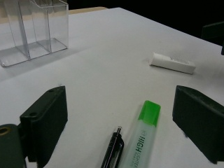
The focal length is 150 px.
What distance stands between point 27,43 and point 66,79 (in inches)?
3.47

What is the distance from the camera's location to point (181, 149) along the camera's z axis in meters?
0.180

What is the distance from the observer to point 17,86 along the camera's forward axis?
8.26 inches

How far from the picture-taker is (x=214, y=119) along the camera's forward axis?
7.0cm

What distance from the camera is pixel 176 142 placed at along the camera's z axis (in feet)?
0.610

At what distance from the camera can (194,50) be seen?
0.414m

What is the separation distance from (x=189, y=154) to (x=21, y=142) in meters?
0.182

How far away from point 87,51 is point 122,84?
120 mm

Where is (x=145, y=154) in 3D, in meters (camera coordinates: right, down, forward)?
(0.034, 0.072, 0.155)

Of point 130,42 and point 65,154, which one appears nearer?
point 65,154

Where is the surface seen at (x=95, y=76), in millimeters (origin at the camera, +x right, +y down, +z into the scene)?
(-28, -13, 258)

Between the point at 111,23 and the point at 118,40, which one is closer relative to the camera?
the point at 118,40

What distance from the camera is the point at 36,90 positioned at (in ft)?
0.694

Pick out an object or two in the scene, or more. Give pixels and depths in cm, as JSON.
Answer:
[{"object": "organiser", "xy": [24, 31], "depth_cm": 22.9}, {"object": "highlighter", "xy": [143, 136], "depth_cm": 16.8}]

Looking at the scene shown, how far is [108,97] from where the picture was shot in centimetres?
22.6

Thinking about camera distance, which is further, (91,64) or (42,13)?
(91,64)

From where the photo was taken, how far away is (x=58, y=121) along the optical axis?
8.1 cm

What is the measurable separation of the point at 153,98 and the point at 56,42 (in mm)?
201
